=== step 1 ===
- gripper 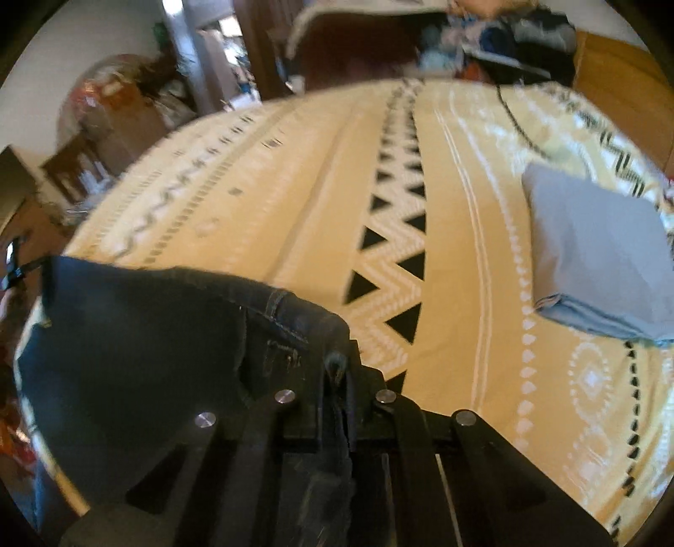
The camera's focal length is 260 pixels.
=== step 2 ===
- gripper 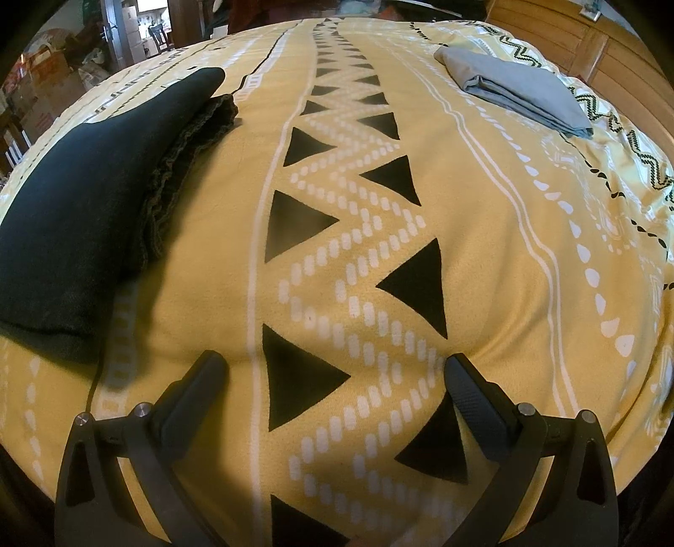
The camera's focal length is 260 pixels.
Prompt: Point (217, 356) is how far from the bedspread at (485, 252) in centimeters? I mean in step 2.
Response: about 12.9 centimeters

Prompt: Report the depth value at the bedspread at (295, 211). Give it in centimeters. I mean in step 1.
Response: about 30.9 centimeters

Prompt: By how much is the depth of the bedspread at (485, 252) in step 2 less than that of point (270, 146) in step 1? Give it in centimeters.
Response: 33.9 centimeters

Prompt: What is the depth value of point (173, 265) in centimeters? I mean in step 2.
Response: about 10.6 centimeters

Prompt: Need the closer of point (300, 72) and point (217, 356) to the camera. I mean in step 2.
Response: point (217, 356)

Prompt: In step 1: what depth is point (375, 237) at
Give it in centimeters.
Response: about 26.0 centimeters

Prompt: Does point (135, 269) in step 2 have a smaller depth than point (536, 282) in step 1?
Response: yes

